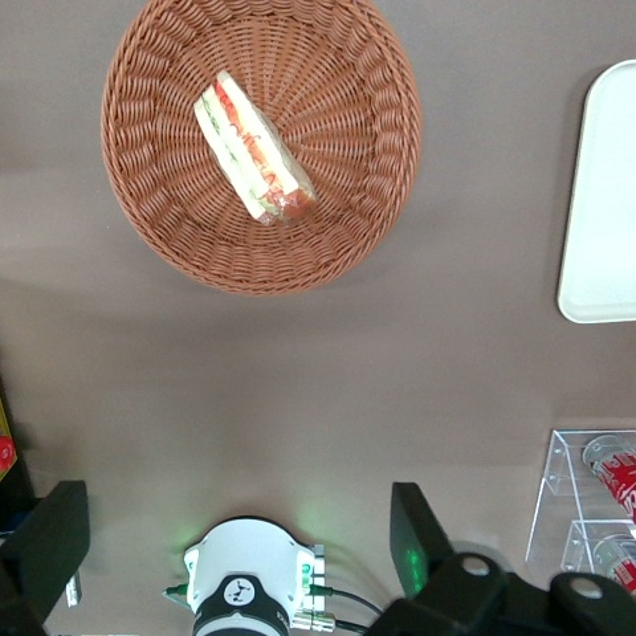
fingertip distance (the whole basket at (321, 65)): 434 mm
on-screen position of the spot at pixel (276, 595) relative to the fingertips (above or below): below
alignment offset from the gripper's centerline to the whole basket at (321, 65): right 51 mm and up 239 mm
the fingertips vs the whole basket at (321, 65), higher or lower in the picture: lower
